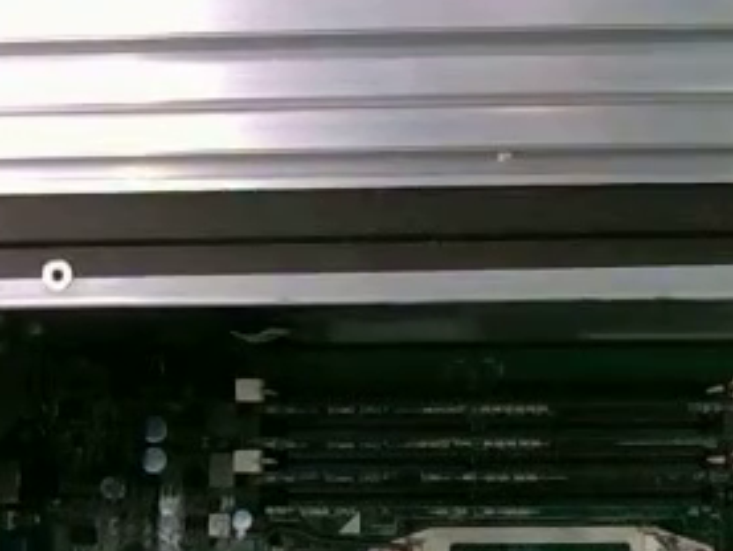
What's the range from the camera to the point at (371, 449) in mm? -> 311 mm
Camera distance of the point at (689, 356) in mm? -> 302 mm
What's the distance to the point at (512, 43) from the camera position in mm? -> 348 mm
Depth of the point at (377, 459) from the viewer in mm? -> 310 mm
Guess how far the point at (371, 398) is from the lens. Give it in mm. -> 314 mm
